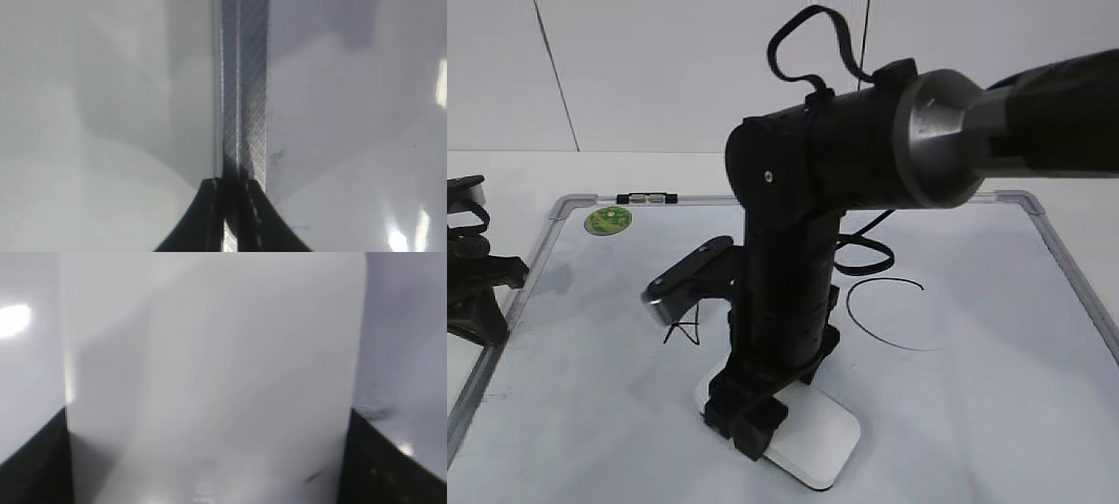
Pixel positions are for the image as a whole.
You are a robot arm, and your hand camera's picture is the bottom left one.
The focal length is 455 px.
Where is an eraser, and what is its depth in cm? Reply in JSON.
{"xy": [212, 360], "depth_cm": 10.2}
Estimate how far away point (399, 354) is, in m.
0.130
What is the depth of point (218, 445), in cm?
10.6
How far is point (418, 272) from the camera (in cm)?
12.0
